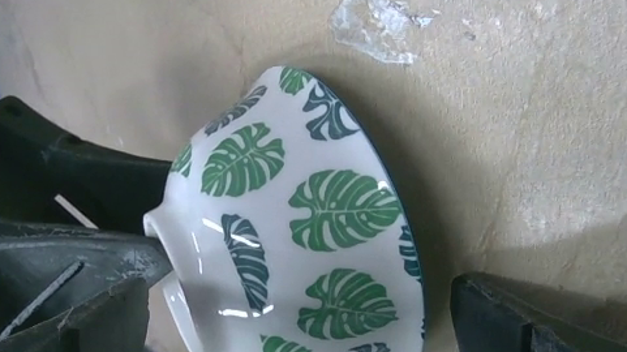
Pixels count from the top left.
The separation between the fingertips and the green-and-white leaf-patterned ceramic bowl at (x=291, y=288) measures 1.5 cm.
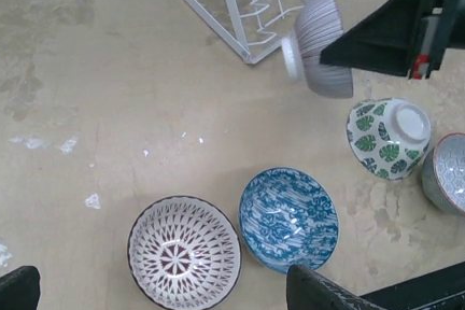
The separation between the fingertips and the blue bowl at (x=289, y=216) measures 37.5 cm.
